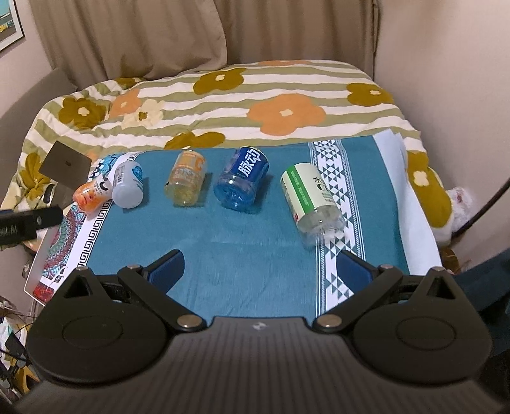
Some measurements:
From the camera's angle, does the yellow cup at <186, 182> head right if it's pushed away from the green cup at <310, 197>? no
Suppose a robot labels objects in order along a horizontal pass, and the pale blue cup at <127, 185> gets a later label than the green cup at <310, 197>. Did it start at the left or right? right
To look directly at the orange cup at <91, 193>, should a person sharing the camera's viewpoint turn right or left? left
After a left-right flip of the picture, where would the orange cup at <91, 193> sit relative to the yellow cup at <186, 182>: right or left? right
